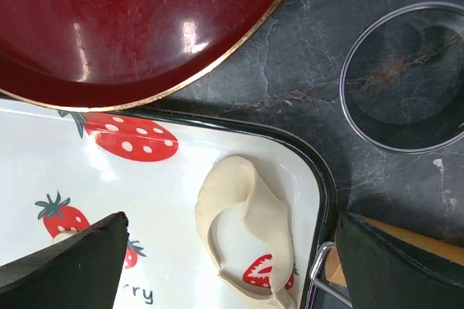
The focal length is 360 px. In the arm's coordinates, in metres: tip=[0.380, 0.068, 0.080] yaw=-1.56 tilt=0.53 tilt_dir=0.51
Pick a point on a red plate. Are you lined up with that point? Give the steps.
Red plate: pixel (82, 45)
Going straight down, the gripper lands at: (263, 163)
Error right in the image ≈ -0.111 m
Error up in the image ≈ 0.063 m
Image right, in the arm's axes = (cos(yaw), sin(yaw)) = (cos(-1.56), sin(-1.56)) = (0.011, -1.000)
Image up, in the arm's axes = (-sin(yaw), cos(yaw)) = (1.000, 0.011)
Move = error right * image right + error up * image up = -0.111 * (0.011, -1.000) + 0.063 * (1.000, 0.011) = (0.062, 0.112) m
Goal = tip + move = (0.380, 0.068) + (0.062, 0.112) = (0.442, 0.180) m
Length of the move = sqrt(0.062^2 + 0.112^2) = 0.128 m
Lined up (within 0.02 m)? 0.128 >= 0.02, so no
